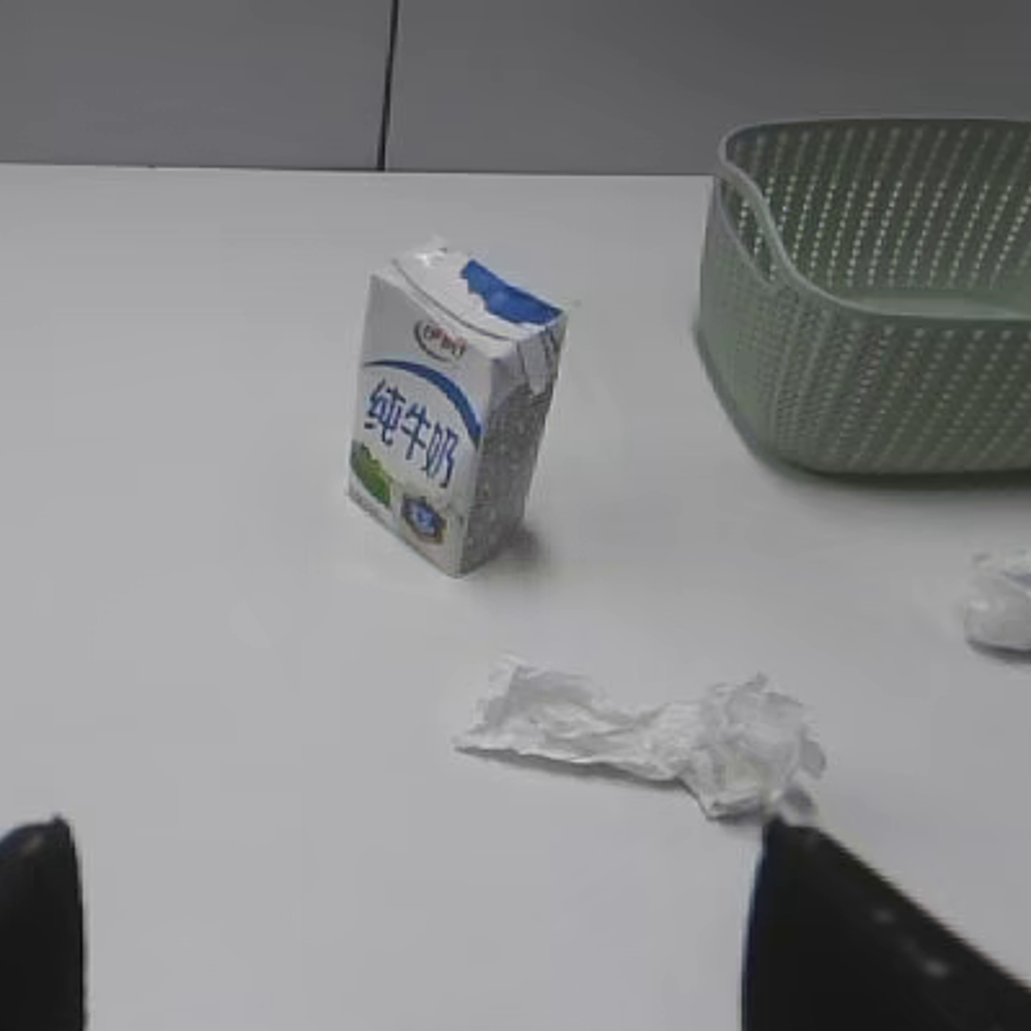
With the basket at [954, 414] as reference, answer right or left: where is the carton at [450, 409] in the image? Answer in JSON.
Answer:
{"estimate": "left"}
Does the width of the carton at [450, 409] fall short of 10 cm? Answer in JSON.
Answer:
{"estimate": true}
